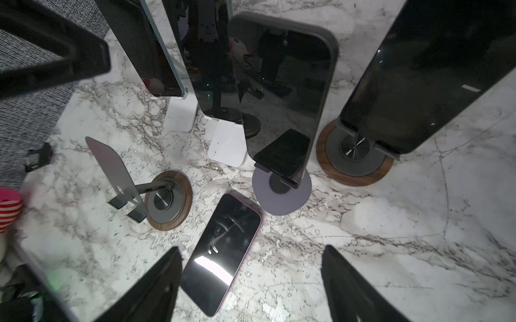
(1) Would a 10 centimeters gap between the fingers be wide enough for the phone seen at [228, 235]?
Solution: yes
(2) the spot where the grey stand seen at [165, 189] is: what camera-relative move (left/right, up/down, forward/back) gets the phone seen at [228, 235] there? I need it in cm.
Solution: left 11.2, up 5.5, forward 4.3
